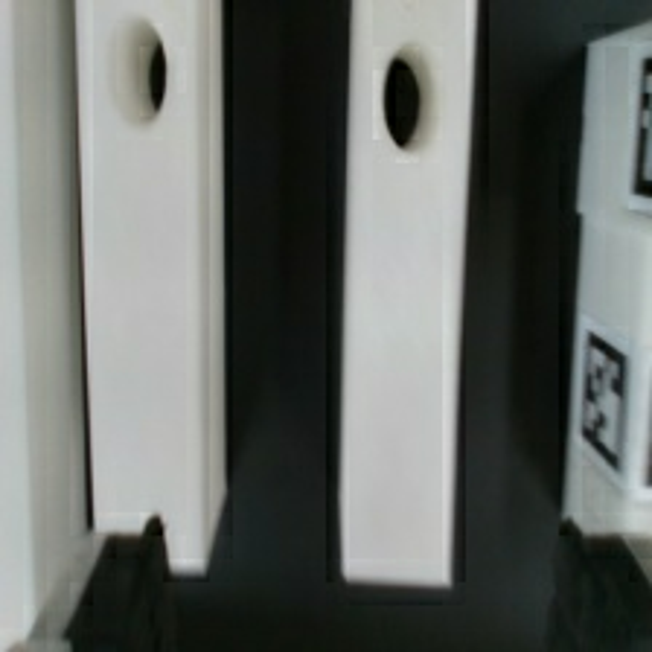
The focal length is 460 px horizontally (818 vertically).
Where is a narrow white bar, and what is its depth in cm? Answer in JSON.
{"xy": [406, 208], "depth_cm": 12.2}
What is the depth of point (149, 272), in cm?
12.3
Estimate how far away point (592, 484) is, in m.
0.148
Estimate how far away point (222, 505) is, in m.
0.161
